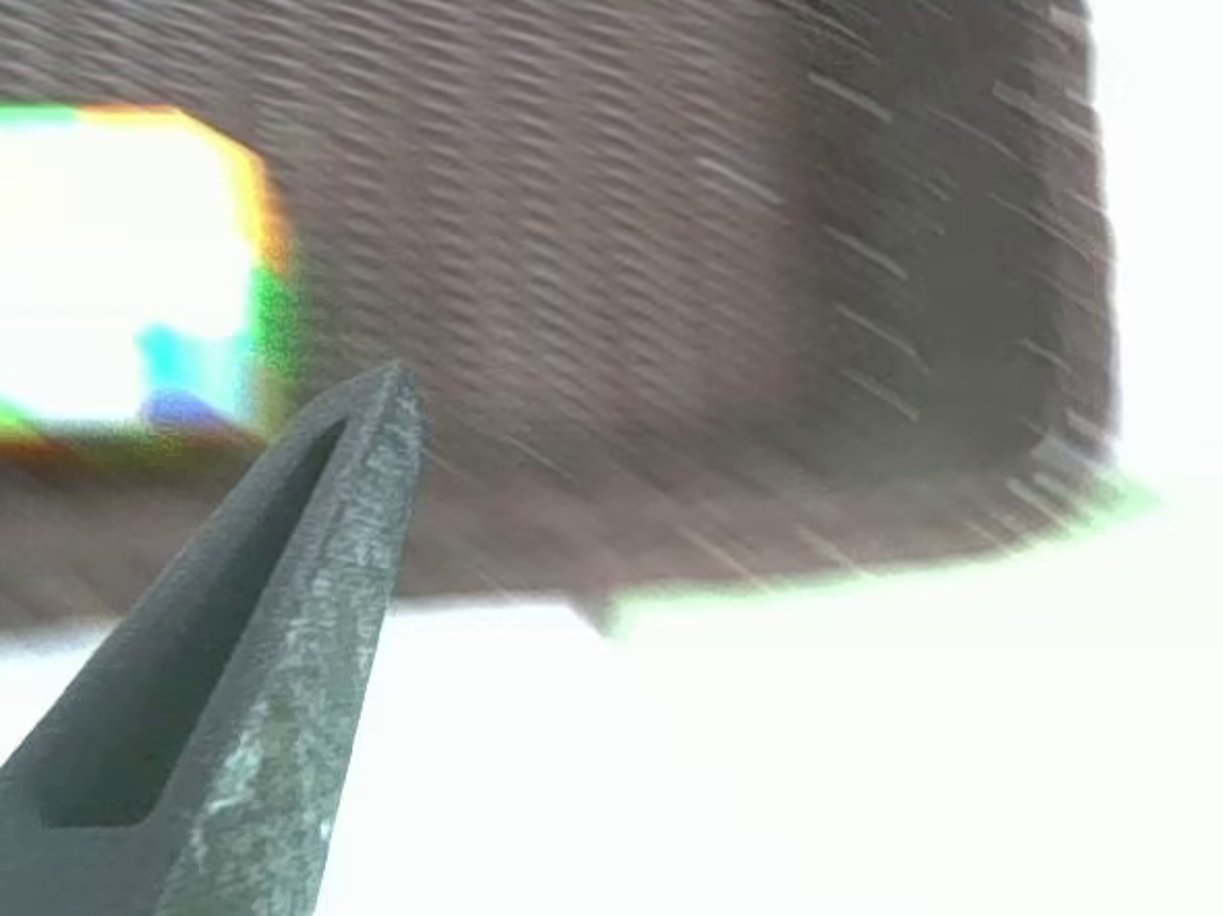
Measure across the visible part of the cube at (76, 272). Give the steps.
Real size ~ 7.1 cm
Opposite edges: (73, 462), (80, 105)
Apparent size = sqrt((80 - 73)**2 + (462 - 105)**2) = 357 px
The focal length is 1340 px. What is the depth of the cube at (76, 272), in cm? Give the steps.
Distance = focal length * real size / apparent size = 1340 * 7.1 / 357 = 26.6 cm
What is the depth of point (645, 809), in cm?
32.1
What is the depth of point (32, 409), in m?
0.247
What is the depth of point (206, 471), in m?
0.284
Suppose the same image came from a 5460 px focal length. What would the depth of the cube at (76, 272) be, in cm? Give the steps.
Distance = focal length * real size / apparent size = 5460 * 7.1 / 357 = 108.6 cm
